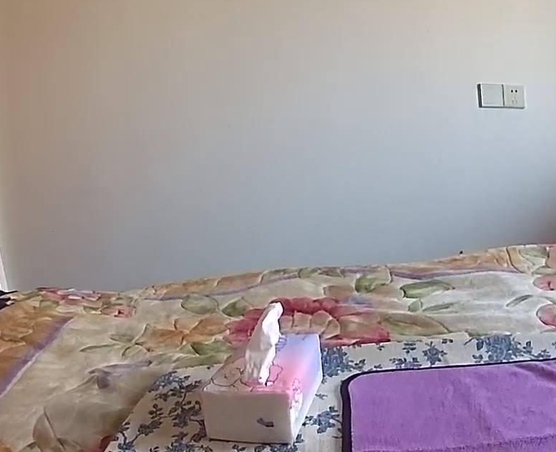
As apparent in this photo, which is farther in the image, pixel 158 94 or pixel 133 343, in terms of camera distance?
pixel 158 94

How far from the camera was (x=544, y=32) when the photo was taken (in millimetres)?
1648

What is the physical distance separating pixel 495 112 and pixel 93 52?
4.541ft

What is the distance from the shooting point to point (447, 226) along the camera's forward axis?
177.4 centimetres

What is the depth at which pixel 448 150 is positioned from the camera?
5.695 ft

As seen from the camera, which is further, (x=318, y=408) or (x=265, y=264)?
(x=265, y=264)

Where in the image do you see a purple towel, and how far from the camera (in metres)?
(484, 417), 0.454 metres

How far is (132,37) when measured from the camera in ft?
5.717

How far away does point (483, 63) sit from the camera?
1684 millimetres

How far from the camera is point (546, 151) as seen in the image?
5.595 feet

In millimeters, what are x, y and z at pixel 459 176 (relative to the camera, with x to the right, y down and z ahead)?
(602, -184, 1746)

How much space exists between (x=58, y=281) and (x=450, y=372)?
5.514 feet

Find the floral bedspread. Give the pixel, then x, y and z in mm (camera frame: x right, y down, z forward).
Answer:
[442, 288], at (300, 109, 949)

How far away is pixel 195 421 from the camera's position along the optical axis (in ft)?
1.703

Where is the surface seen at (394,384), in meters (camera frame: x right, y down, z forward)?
(0.126, 0.169, 0.552)

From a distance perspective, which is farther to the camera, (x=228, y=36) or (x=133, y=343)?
(x=228, y=36)

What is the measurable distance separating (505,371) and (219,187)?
1368mm

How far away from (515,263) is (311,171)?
0.888 meters

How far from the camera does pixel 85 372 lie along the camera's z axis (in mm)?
721
